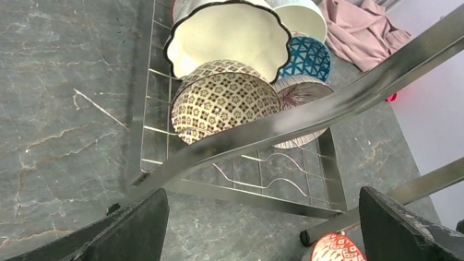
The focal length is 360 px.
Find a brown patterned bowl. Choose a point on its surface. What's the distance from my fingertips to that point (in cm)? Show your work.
Where the fingertips would meet: pixel (261, 195), depth ≈ 14.9 cm
Brown patterned bowl: pixel (223, 94), depth ≈ 37.4 cm
Forward = object depth − fingertip depth = 37.4 − 14.9 = 22.5 cm
Right of the fingertips ≈ -4.3 cm
Down from the fingertips ≈ -7.5 cm
Straight-line distance = √(forward² + right² + down²) = √(22.5² + (-4.3)² + (-7.5)²) = 24.1 cm
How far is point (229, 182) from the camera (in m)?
0.462
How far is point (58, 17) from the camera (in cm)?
40.4
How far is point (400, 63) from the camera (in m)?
0.200
